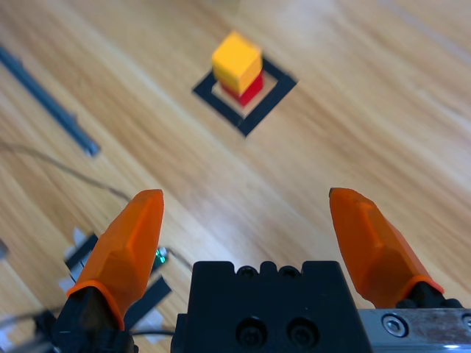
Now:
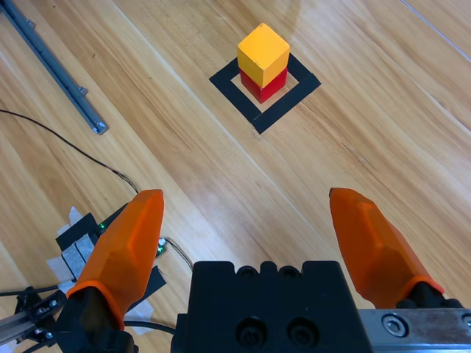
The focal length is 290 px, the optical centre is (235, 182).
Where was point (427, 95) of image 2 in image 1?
[403, 80]
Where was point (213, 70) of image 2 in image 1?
[192, 82]
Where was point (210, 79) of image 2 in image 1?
[192, 90]
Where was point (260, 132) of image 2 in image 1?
[245, 136]
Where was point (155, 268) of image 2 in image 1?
[160, 277]
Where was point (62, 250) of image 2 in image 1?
[70, 269]
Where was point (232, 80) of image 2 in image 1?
[212, 88]
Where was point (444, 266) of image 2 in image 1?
[437, 244]
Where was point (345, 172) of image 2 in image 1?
[331, 164]
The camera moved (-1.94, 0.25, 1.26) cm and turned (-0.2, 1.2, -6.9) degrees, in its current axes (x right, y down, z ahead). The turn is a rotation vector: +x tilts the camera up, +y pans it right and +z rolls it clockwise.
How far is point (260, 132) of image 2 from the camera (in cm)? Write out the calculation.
Same point in image 1: (245, 136)
Lens distortion: small
Corrected for the turn = (245, 136) rotated by (0.2, -1.2, 6.9) degrees = (244, 136)
Parallax in x = 244 - 260 = -16 px
Pixels from centre = 244 - 235 = 9 px
Depth = (focal length · move right - pixels from centre · move ahead) / parallax = (290 · (-1.94) - 9 · 1.26) / (-16) = (-562.6 - 11.34) / (-16) = -573.94 / (-16) = 35.9 cm
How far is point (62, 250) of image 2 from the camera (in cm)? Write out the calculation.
Same point in image 1: (70, 269)
Lens distortion: small
Corrected for the turn = (70, 269) rotated by (0.2, -1.2, 6.9) degrees = (53, 248)
Parallax in x = 53 - 62 = -9 px, too small to triangulate
Depth by eye ≈ 36.0 cm
